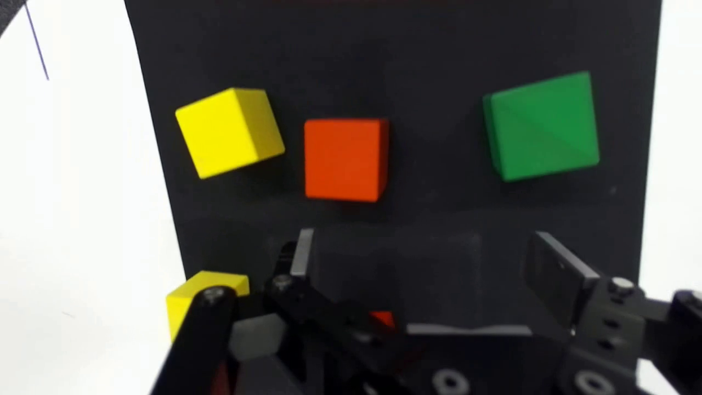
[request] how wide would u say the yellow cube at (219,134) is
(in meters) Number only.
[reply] 0.066
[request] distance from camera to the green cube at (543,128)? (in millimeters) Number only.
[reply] 222
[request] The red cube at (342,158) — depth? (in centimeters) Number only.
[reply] 25.5
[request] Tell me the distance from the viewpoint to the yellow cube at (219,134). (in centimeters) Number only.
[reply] 27.1
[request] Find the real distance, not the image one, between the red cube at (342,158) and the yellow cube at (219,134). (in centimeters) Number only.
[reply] 8.7
